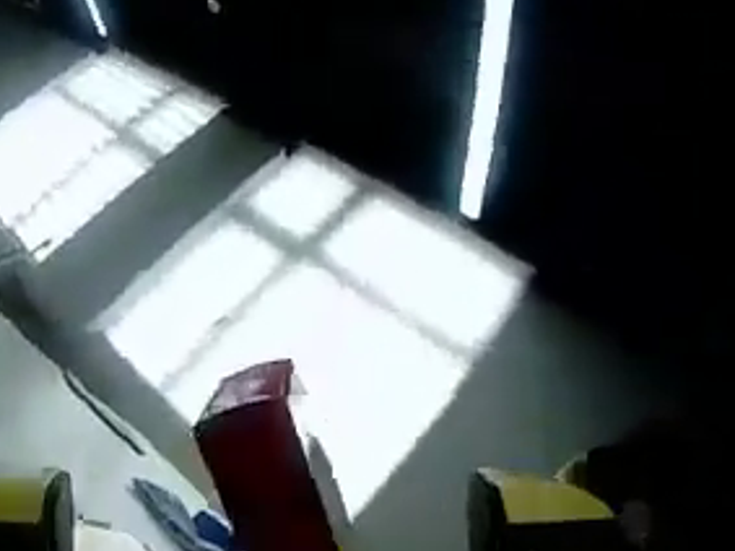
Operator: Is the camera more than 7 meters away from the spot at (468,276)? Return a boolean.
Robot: false
